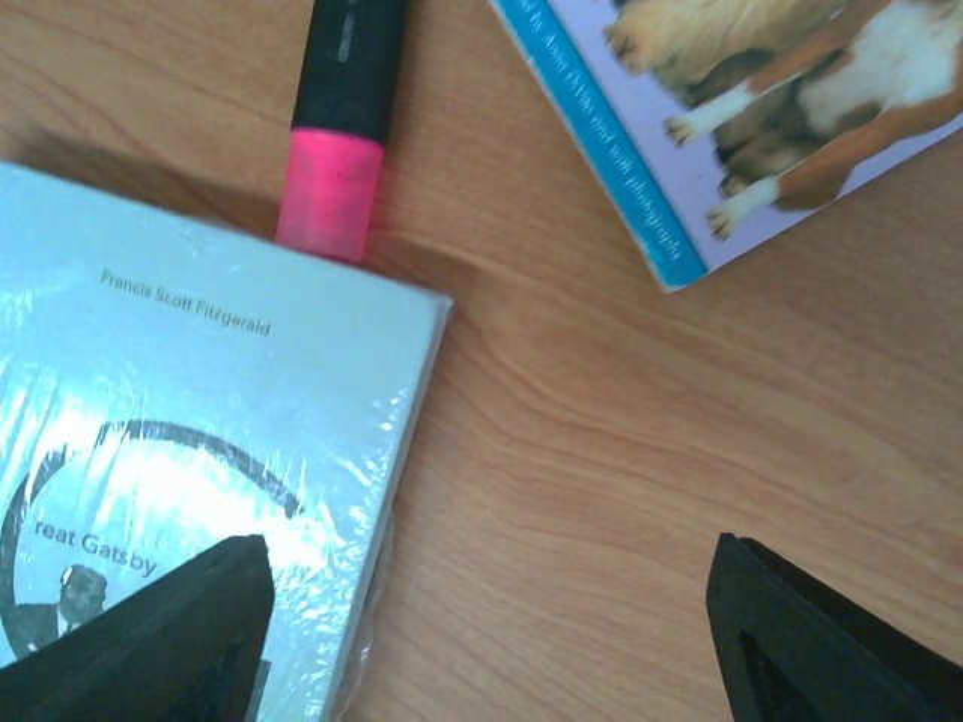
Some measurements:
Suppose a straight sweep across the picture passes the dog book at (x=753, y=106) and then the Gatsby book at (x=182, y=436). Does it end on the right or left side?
Left.
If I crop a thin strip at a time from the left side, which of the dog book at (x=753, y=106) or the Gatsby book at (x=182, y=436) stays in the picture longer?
The dog book.
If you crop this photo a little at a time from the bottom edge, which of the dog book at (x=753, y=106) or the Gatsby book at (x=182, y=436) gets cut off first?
The Gatsby book.
